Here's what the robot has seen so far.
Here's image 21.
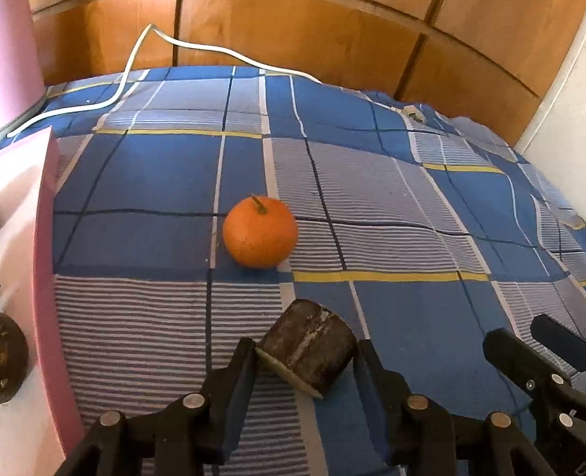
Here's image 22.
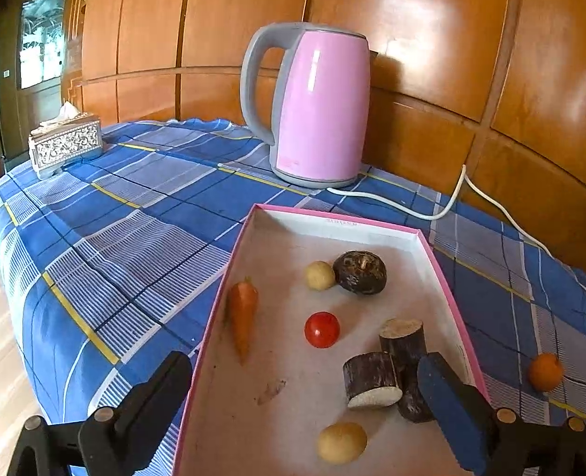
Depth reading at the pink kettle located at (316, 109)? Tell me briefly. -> The pink kettle located at (316, 109) sits about 36.3 centimeters away.
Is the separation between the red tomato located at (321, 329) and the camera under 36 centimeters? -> yes
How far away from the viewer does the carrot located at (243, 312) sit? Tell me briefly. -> Looks like 19.8 centimeters.
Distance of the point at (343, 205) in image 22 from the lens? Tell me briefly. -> It's 38.9 centimeters away.
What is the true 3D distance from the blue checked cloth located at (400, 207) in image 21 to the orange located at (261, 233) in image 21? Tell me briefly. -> Approximately 14.0 centimeters.
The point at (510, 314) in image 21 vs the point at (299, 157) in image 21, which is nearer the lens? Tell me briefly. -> Should be the point at (510, 314) in image 21.
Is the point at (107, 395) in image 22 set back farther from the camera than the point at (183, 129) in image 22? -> no
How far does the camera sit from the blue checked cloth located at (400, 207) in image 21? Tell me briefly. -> The blue checked cloth located at (400, 207) in image 21 sits about 22.8 centimeters away.
